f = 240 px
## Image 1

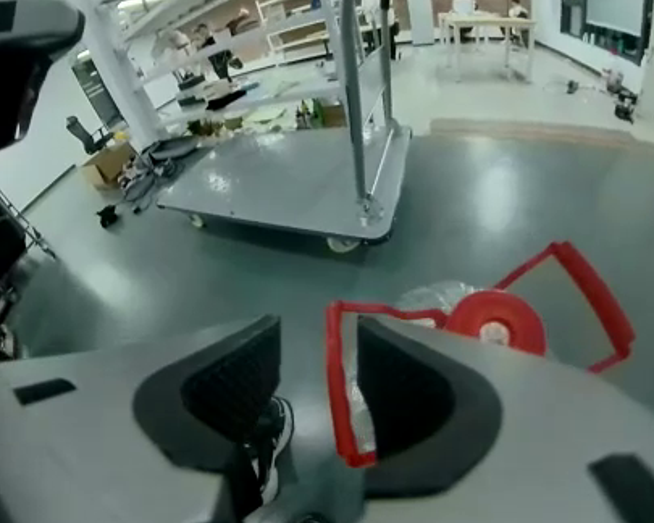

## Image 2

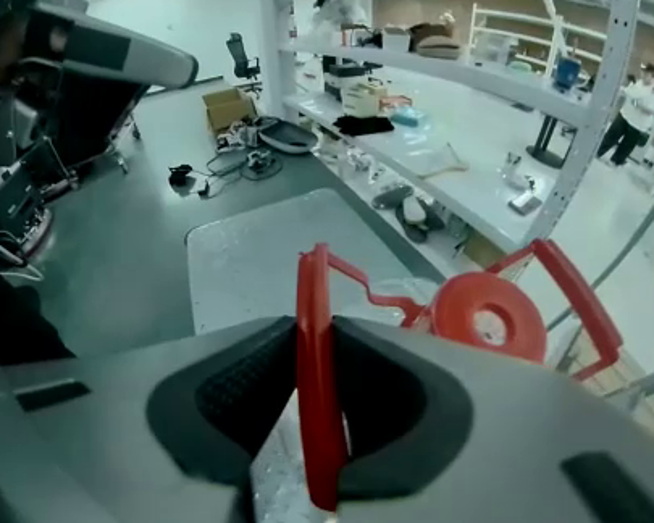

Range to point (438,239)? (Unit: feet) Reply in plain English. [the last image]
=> The range from the camera to point (438,239) is 4.0 feet.
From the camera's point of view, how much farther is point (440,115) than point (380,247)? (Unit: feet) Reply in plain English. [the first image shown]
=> Point (440,115) is more remote from the camera than point (380,247) by 3.3 feet.
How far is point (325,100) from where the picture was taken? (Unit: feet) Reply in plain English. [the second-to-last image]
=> The distance from the camera to point (325,100) comes out to 4.7 feet.
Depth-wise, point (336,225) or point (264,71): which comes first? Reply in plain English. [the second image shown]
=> Of point (336,225) and point (264,71), the camera is closer to point (336,225).
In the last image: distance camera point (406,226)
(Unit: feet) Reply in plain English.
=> Point (406,226) appears at a camera distance of 4.1 feet.
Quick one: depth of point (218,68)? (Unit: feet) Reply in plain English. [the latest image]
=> Point (218,68) appears at a camera distance of 12.7 feet.
